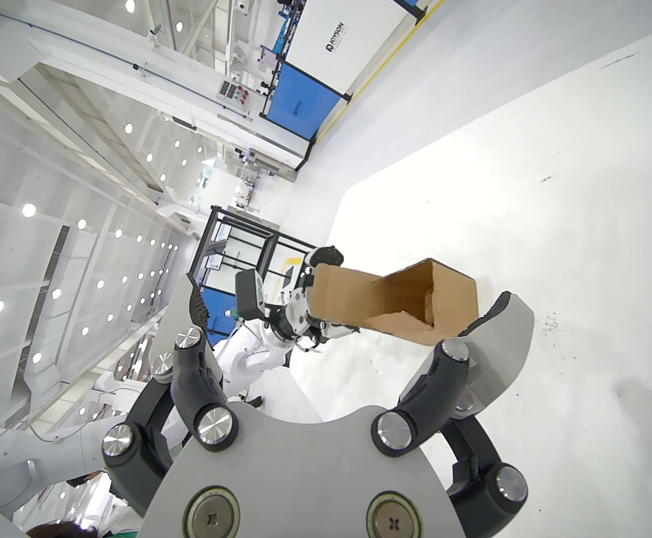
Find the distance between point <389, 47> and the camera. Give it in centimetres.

Approx. 257.2cm.

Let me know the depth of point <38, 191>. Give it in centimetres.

Approx. 317.7cm.

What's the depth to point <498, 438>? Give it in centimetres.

Approx. 22.3cm.

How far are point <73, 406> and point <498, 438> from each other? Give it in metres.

Approx. 6.180m.

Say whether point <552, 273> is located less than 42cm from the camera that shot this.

Yes.

